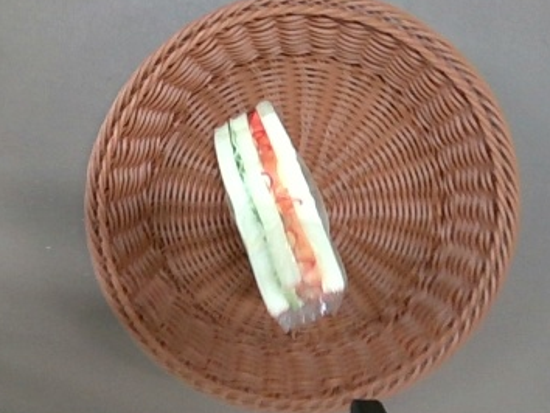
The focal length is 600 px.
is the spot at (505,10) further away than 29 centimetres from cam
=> yes
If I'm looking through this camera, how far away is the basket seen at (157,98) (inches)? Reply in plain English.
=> The basket seen at (157,98) has a depth from the camera of 16.0 inches.
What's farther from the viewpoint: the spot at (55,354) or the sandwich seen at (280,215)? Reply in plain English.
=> As for the spot at (55,354) and the sandwich seen at (280,215), the farther away is the spot at (55,354).
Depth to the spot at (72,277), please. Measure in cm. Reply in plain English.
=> The spot at (72,277) has a depth from the camera of 46.6 centimetres.
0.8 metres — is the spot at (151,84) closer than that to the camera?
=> yes
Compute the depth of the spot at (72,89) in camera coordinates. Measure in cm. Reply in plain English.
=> Measured from the camera, the spot at (72,89) is 44.1 centimetres away.
